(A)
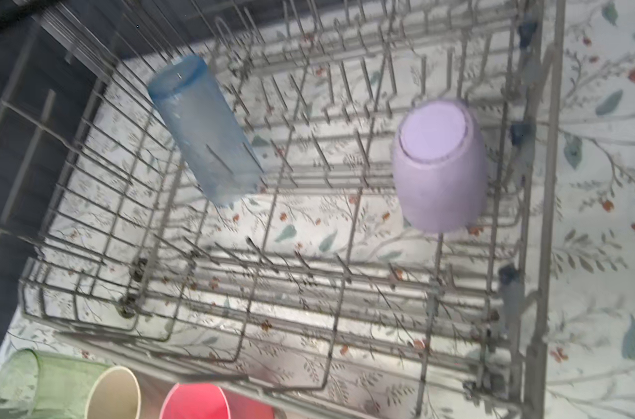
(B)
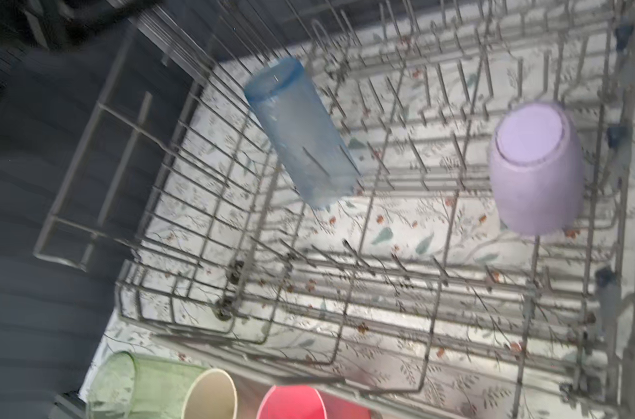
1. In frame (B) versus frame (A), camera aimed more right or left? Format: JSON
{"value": "left"}
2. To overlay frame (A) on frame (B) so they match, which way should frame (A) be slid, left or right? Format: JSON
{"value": "right"}
